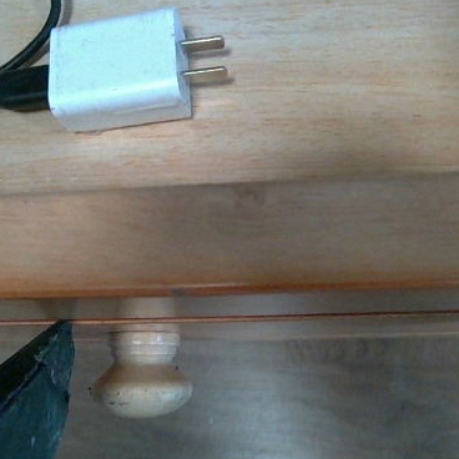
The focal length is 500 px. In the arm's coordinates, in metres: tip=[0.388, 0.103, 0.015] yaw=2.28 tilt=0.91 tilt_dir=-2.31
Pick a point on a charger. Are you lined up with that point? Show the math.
Charger: at (117, 71)
Spot straight below the gripper: (264, 329)
Offset right in the image ≈ -0.043 m
Offset up in the image ≈ 0.076 m
Image right, in the arm's axes = (cos(yaw), sin(yaw)) = (cos(2.28), sin(2.28)) = (-0.651, 0.759)
Image up, in the arm's axes = (-sin(yaw), cos(yaw)) = (-0.759, -0.651)
Move = offset right × image right + offset up × image up = -0.043 × (-0.651, 0.759) + 0.076 × (-0.759, -0.651) = (-0.030, -0.082) m
New position = tip + move = (0.388, 0.103) + (-0.030, -0.082) = (0.358, 0.021) m
Length of the move = √((-0.030)² + (-0.082)²) = 0.087 m
Lined up (within 0.02 m)? 0.087 ≥ 0.02, so no
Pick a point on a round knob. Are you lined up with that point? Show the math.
Round knob: at (142, 376)
Spot straight below the gripper: (264, 329)
Offset right in the image ≈ -0.024 m
Offset up in the image ≈ -0.010 m
Image right, in the arm's axes = (cos(yaw), sin(yaw)) = (cos(2.28), sin(2.28)) = (-0.651, 0.759)
Image up, in the arm's axes = (-sin(yaw), cos(yaw)) = (-0.759, -0.651)
Move = offset right × image right + offset up × image up = -0.024 × (-0.651, 0.759) + (-0.010) × (-0.759, -0.651) = (0.023, -0.012) m
New position = tip + move = (0.388, 0.103) + (0.023, -0.012) = (0.411, 0.091) m
Length of the move = √(0.023² + (-0.012)²) = 0.026 m
Lined up (within 0.02 m)? 0.026 ≥ 0.02, so no
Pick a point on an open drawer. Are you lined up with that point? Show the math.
Open drawer: at (387, 13)
Spot straight below the gripper: (264, 329)
Offset right in the image ≈ 0.042 m
Offset up in the image ≈ 0.115 m
Image right, in the arm's axes = (cos(yaw), sin(yaw)) = (cos(2.28), sin(2.28)) = (-0.651, 0.759)
Image up, in the arm's axes = (-sin(yaw), cos(yaw)) = (-0.759, -0.651)
Move = offset right × image right + offset up × image up = 0.042 × (-0.651, 0.759) + 0.115 × (-0.759, -0.651) = (-0.115, -0.043) m
New position = tip + move = (0.388, 0.103) + (-0.115, -0.043) = (0.273, 0.060) m
Length of the move = √((-0.115)² + (-0.043)²) = 0.123 m
Lined up (within 0.02 m)? 0.123 ≥ 0.02, so no
